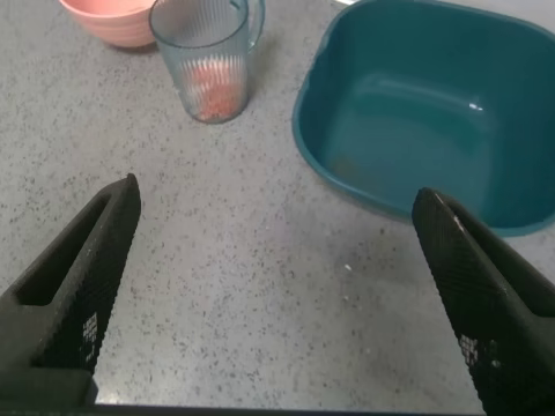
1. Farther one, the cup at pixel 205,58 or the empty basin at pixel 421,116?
the empty basin
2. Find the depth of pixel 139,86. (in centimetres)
41 cm
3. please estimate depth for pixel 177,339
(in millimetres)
298 mm
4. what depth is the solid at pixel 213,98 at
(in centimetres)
35 cm
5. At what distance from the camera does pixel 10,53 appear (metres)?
0.43 m
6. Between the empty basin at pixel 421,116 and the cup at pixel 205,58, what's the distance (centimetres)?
22 cm
